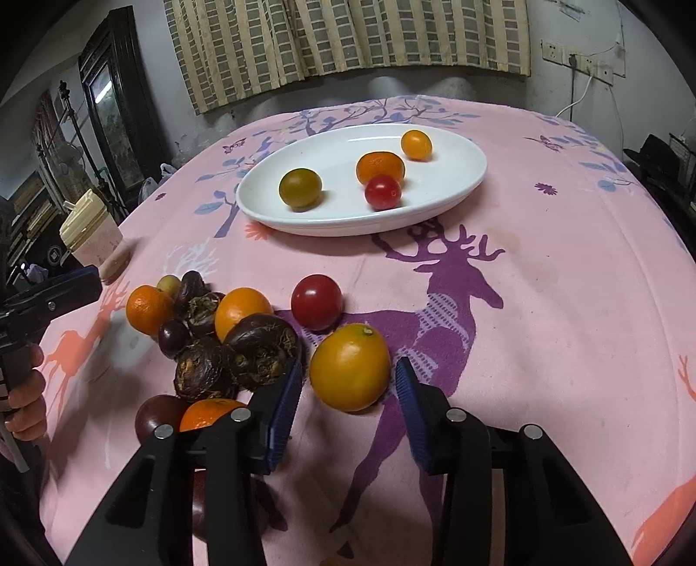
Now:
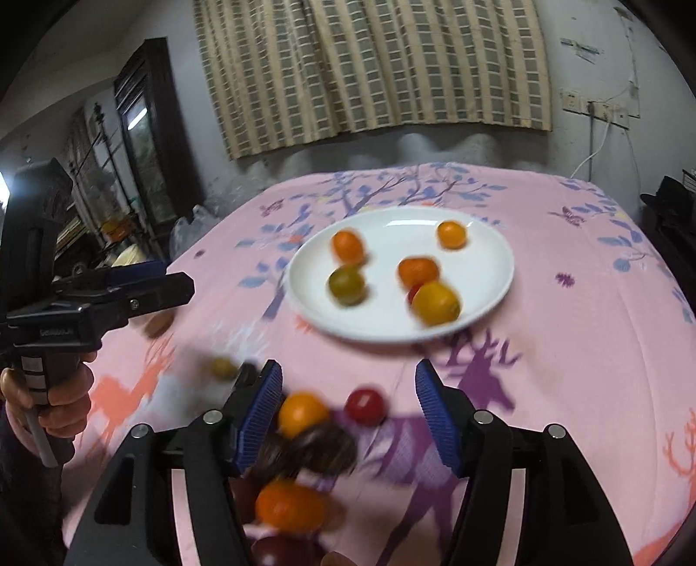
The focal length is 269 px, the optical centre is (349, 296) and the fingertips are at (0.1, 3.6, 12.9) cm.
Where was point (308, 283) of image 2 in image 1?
[260, 193]
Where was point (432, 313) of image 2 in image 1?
[393, 200]
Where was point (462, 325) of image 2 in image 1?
[430, 214]
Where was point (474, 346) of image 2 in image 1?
[447, 239]
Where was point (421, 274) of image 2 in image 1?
[381, 166]
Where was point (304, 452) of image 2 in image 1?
[235, 357]
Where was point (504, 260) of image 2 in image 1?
[475, 159]
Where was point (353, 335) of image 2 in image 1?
[305, 228]
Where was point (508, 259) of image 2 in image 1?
[479, 158]
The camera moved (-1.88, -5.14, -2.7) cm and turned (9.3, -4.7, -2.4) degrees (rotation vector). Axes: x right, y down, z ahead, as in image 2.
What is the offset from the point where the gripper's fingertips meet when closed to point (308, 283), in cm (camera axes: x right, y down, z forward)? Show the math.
Same point in image 1: (260, 193)
Lens distortion: too large to triangulate
Depth: about 30.9 cm
Right of the camera = (x - centre x) * depth / focal length = (308 - 349) * 30.9 / 269 = -4.7 cm
Down from the camera = (y - centre y) * depth / focal length = (283 - 296) * 30.9 / 269 = -1.5 cm
From the fingertips = (right, down, depth) - fingertips = (-4.7, -1.5, 30.9) - (0.1, 3.6, 12.9) = (-4.8, -5.1, 18.0) cm
Between the fingers? no
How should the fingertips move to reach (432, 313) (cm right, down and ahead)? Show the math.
Same point in image 1: (393, 200)
Lens distortion: too large to triangulate
Depth: about 19.6 cm
Right of the camera: about 6.2 cm
Down from the camera: about 1.3 cm
From the fingertips = (right, down, depth) - fingertips = (6.2, 1.3, 19.6) - (0.1, 3.6, 12.9) = (6.1, -2.3, 6.7) cm
Between the fingers? no
